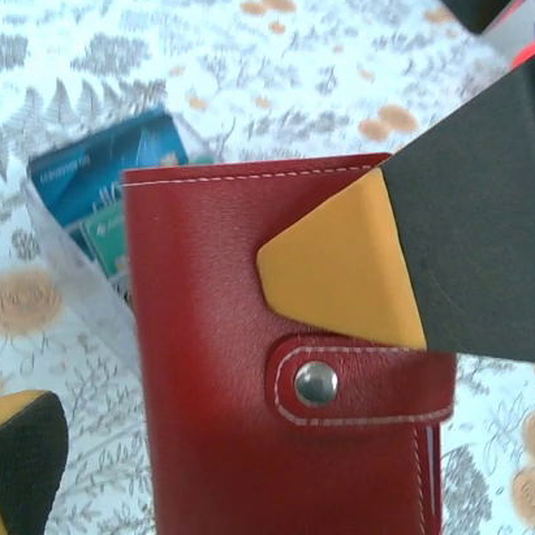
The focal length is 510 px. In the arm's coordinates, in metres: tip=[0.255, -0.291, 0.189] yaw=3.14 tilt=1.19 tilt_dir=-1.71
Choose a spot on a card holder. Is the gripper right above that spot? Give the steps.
Card holder: at (214, 431)
Going straight down, the gripper lands at: (267, 467)
Offset right in the picture ≈ -0.013 m
Offset up in the picture ≈ 0.007 m
Picture right, in the arm's axes = (cos(yaw), sin(yaw)) = (cos(3.14), sin(3.14)) = (-1.000, 0.002)
Picture up, in the arm's axes = (-sin(yaw), cos(yaw)) = (-0.002, -1.000)
Move = offset right · picture right + offset up · picture up = -0.013 · (-1.000, 0.002) + 0.007 · (-0.002, -1.000) = (0.013, -0.007) m
Goal = tip + move = (0.255, -0.291) + (0.013, -0.007) = (0.268, -0.298) m
Length of the move = √(0.013² + (-0.007)²) = 0.015 m
Lined up (within 0.02 m)? 0.015 < 0.02, so yes
